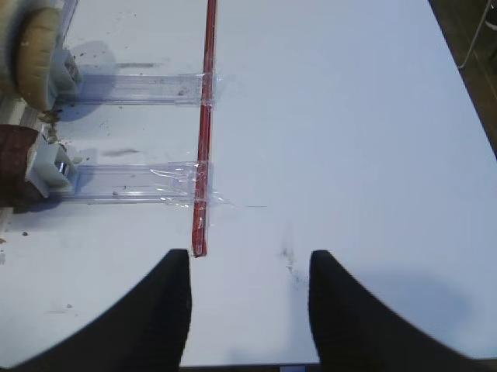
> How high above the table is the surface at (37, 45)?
It's 3.2 inches up.
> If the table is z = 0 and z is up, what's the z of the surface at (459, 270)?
It's 0.0 inches up.
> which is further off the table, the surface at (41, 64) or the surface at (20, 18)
The surface at (20, 18) is higher.
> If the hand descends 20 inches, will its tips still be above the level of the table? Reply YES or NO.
NO
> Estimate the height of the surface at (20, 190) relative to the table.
It's 1.5 inches up.
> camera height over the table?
It's 11.3 inches up.
